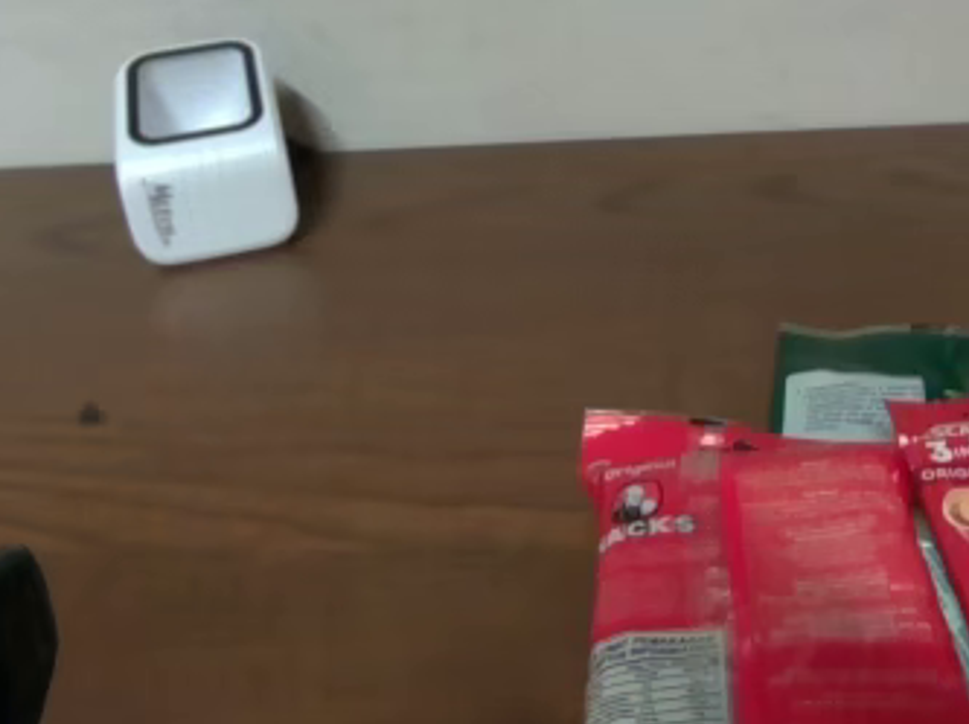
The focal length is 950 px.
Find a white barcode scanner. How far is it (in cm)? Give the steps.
Pixel: (205, 164)
Edge pixels: (118, 166), (284, 137)
Size in pixels = sqrt((284 - 118)**2 + (166 - 137)**2) = 169 px
Physical size ~ 8.5 cm
Distance from the camera = focal length * physical size / size in pixels = 950 * 8.5 / 169 = 47.8 cm
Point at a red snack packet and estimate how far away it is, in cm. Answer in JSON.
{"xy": [955, 452], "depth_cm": 27.9}
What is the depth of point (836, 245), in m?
0.475
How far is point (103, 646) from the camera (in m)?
0.302
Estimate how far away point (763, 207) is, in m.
0.514
